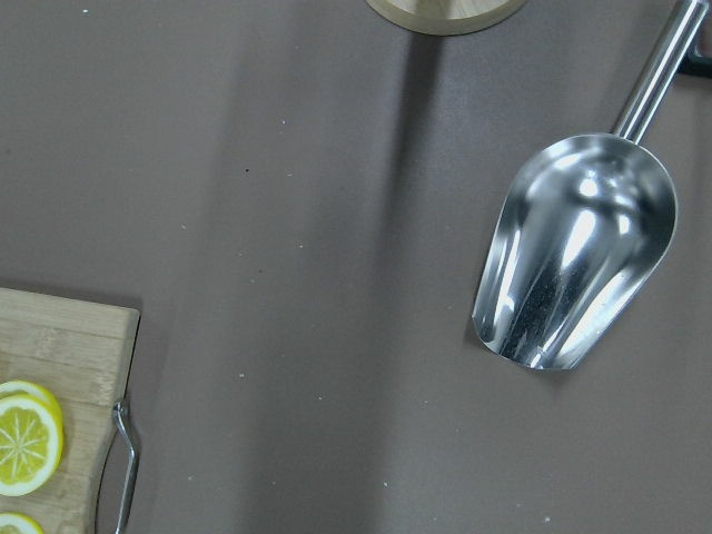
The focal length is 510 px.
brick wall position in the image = not in this picture
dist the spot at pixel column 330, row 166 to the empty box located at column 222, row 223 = can't see any empty box
real distance the metal scoop located at column 579, row 256 to the spot at pixel column 280, row 318 = 19.7cm
camera range to the spot at pixel column 664, row 396 = 32.7cm
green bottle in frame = no
